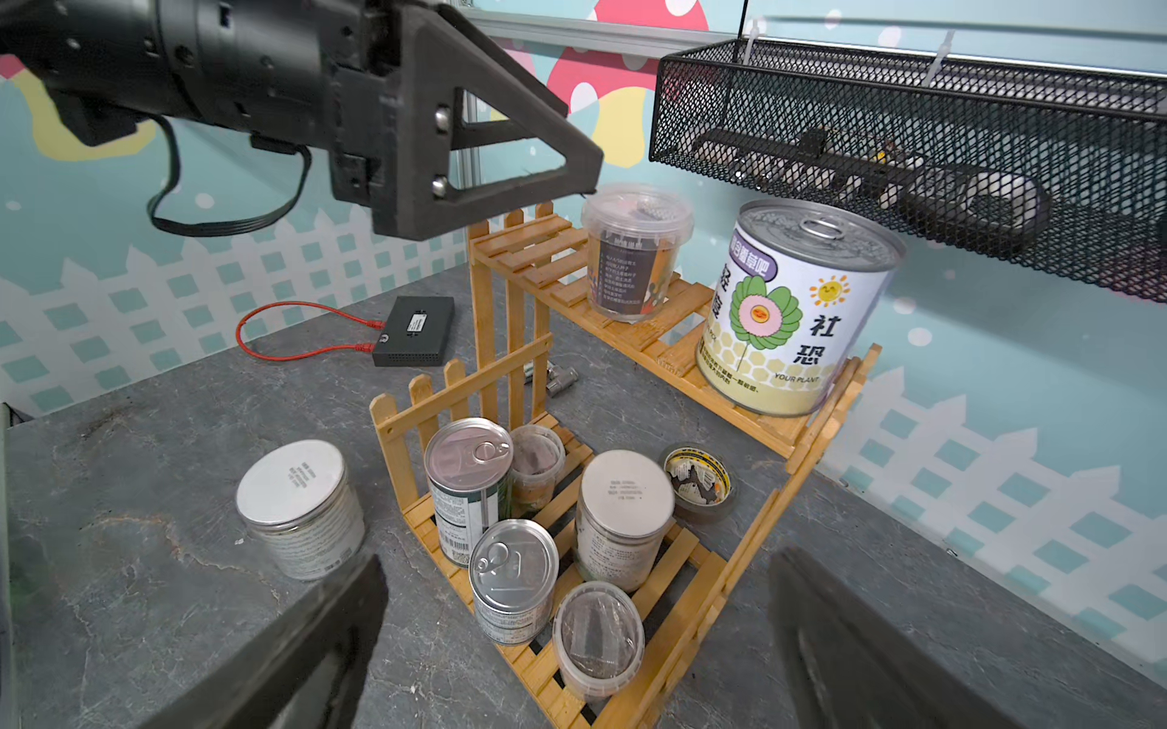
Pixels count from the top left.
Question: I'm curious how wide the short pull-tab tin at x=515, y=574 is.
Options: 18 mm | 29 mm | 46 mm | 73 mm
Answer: 73 mm

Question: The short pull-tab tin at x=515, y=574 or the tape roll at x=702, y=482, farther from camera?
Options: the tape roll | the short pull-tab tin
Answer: the tape roll

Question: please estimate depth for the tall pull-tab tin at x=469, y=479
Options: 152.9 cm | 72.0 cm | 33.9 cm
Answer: 33.9 cm

